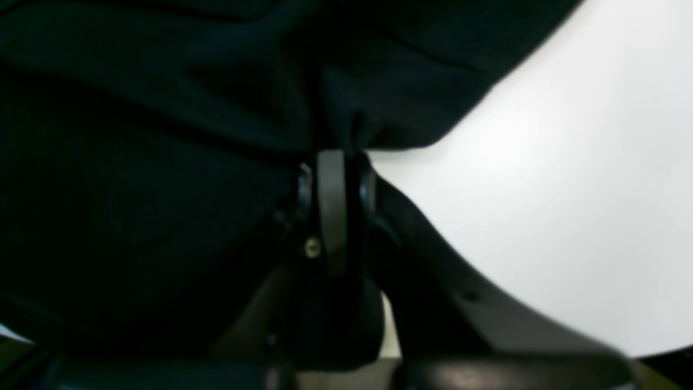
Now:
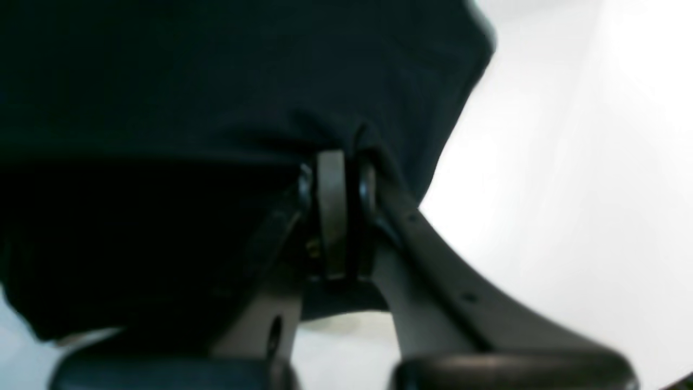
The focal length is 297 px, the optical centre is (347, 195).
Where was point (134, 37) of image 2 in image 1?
out of view
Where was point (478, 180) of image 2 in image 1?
out of view
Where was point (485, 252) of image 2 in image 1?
[664, 84]
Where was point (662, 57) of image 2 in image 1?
out of view
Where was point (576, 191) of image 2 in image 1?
out of view
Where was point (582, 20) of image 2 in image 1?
out of view
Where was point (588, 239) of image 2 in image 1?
out of view
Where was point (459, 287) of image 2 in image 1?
on the gripper
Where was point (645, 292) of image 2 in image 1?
out of view
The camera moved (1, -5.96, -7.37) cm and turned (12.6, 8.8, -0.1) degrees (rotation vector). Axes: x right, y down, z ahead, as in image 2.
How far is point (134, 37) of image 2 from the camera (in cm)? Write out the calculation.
Same point in image 1: out of view, so can't triangulate
Depth by eye ≈ 17.3 cm
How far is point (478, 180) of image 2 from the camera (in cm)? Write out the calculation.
Same point in image 1: out of view, so can't triangulate
Depth by eye ≈ 23.0 cm
